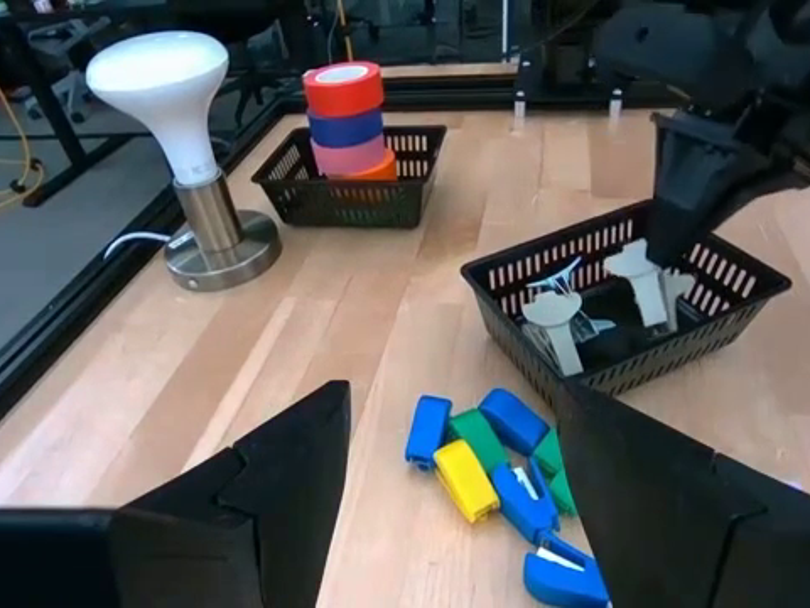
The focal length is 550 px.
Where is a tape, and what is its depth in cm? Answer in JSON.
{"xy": [341, 85], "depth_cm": 42.7}
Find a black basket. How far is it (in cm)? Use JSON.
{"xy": [316, 201], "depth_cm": 48.4}
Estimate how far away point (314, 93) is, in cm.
43.7
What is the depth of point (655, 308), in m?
0.32
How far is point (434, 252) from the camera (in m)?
0.46
